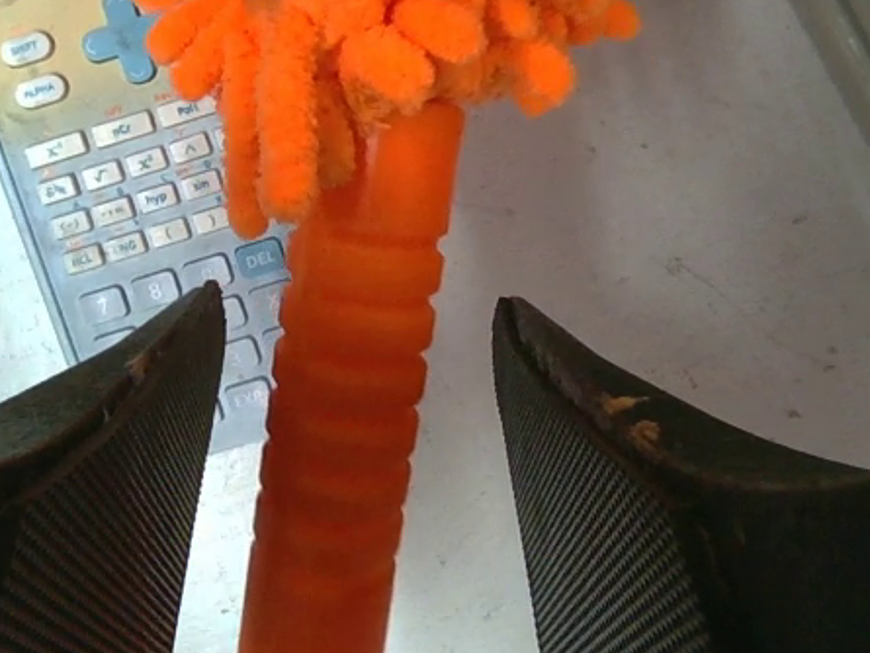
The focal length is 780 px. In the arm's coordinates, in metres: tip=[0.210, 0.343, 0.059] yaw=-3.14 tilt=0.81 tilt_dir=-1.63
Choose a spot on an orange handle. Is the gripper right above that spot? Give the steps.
Orange handle: pixel (366, 262)
Where the gripper would land: (359, 307)
Error right in the image ≈ -0.001 m
Error up in the image ≈ 0.013 m
Image right, in the arm's axes = (cos(yaw), sin(yaw)) = (cos(-3.14), sin(-3.14)) = (-1.000, -0.002)
Image up, in the arm's axes = (-sin(yaw), cos(yaw)) = (0.002, -1.000)
Move = error right × image right + error up × image up = -0.001 × (-1.000, -0.002) + 0.013 × (0.002, -1.000) = (0.001, -0.013) m
Target = tip + move = (0.210, 0.343) + (0.001, -0.013) = (0.211, 0.330) m
Distance to move = √(0.001² + (-0.013)²) = 0.013 m
Lined up (within 0.02 m)? 0.013 < 0.02, so yes
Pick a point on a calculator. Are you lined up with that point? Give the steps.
Calculator: pixel (106, 161)
Where the gripper would land: (359, 307)
Error right in the image ≈ -0.057 m
Error up in the image ≈ 0.027 m
Image right, in the arm's axes = (cos(yaw), sin(yaw)) = (cos(-3.14), sin(-3.14)) = (-1.000, -0.002)
Image up, in the arm's axes = (-sin(yaw), cos(yaw)) = (0.002, -1.000)
Move = error right × image right + error up × image up = -0.057 × (-1.000, -0.002) + 0.027 × (0.002, -1.000) = (0.057, -0.027) m
Target = tip + move = (0.210, 0.343) + (0.057, -0.027) = (0.267, 0.316) m
Distance to move = √(0.057² + (-0.027)²) = 0.063 m
Lined up (within 0.02 m)? 0.063 ≥ 0.02, so no
